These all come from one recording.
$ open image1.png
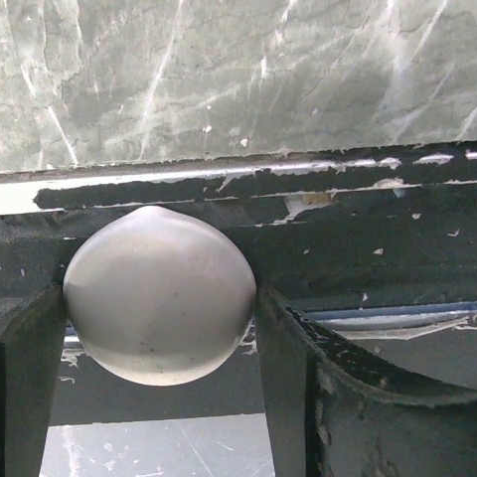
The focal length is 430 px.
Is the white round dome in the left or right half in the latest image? left
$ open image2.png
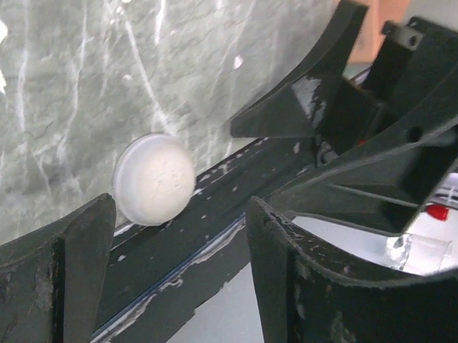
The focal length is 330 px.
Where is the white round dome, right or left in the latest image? left
